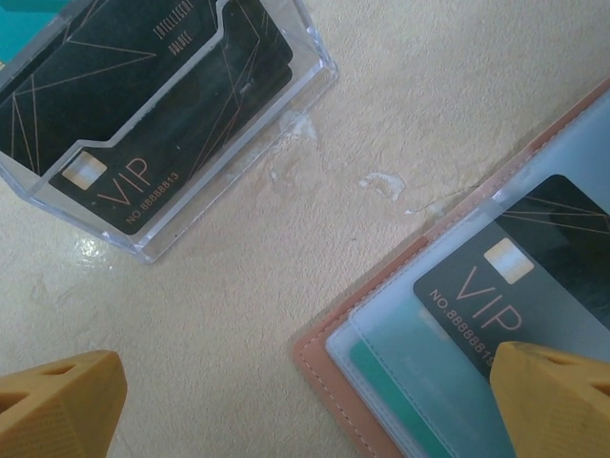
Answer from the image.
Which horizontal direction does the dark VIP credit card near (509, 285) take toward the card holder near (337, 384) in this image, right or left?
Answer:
left
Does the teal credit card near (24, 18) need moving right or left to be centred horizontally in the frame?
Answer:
right
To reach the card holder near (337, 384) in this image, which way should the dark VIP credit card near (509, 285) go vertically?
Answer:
down
